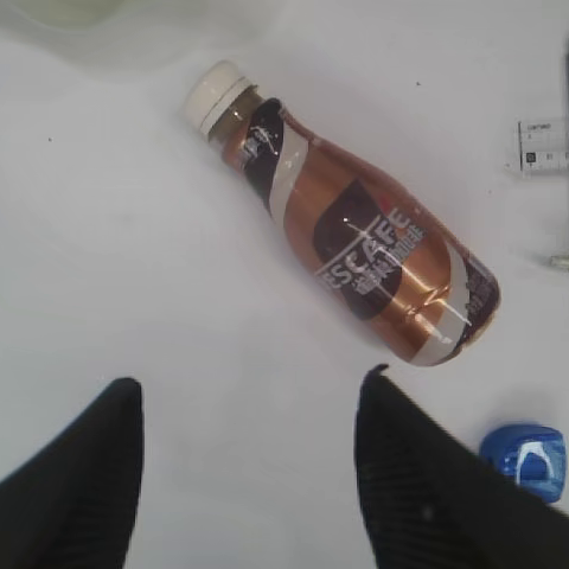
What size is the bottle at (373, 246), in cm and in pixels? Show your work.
Physical size ≈ 16.1 cm
Endpoints: (200, 80), (472, 341)
Apparent size = √((472 - 200)² + (341 - 80)²) = 377 px
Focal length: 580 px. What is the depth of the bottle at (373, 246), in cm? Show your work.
Distance = focal length · physical size / apparent size = 580 · 16.1 / 377 = 24.8 cm
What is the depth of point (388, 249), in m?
0.244
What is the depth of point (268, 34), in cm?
29.2
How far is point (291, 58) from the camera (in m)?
0.293
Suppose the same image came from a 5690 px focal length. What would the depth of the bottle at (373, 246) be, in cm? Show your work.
Distance = focal length · physical size / apparent size = 5690 · 16.1 / 377 = 243.0 cm
